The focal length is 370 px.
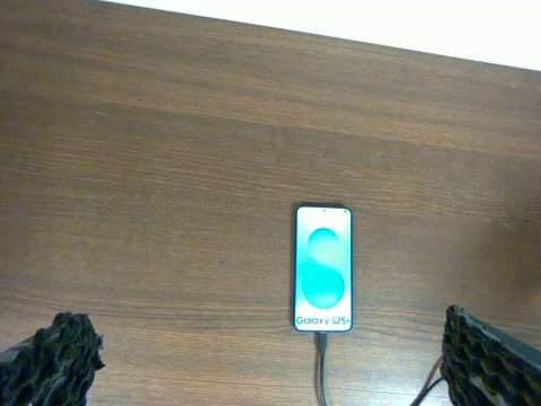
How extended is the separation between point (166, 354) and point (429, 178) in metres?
0.423

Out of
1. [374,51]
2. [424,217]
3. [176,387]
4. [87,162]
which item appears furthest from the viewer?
[374,51]

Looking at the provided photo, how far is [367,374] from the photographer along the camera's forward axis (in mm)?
464

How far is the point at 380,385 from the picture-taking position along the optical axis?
0.463 meters

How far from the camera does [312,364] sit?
0.458 meters

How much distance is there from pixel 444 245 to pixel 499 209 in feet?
0.345

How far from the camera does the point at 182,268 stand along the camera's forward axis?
18.06 inches

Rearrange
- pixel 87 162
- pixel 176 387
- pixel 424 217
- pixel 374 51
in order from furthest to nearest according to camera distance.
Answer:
1. pixel 374 51
2. pixel 424 217
3. pixel 87 162
4. pixel 176 387

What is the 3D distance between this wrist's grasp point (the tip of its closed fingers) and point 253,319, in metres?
0.381

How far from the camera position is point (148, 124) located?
485 millimetres

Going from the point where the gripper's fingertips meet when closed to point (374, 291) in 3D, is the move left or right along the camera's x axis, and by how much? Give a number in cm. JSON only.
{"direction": "right", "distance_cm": 13.8}

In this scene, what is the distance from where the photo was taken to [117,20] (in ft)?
1.654

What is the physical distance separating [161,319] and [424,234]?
365 mm

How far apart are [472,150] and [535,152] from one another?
10.5 centimetres

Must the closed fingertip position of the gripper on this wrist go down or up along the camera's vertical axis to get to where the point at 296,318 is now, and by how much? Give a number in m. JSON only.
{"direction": "down", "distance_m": 0.111}

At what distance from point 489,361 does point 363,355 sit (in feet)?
1.405

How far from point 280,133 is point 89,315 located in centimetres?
33.2

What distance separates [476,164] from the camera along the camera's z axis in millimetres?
533

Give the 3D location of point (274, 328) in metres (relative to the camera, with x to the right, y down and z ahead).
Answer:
(0.005, 0.158, 0.460)

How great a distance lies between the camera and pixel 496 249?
0.514m

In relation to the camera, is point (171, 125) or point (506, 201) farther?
point (506, 201)

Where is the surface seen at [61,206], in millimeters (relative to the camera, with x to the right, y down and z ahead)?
(-260, 5, 454)

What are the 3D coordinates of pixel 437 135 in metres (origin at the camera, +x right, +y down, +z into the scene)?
(0.245, -0.098, 0.534)

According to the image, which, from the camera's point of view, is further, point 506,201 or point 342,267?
point 506,201

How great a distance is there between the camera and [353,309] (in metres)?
0.473

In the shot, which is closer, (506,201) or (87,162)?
(87,162)

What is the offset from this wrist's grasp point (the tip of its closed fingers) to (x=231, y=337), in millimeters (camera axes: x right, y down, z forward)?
(-48, 132, 357)
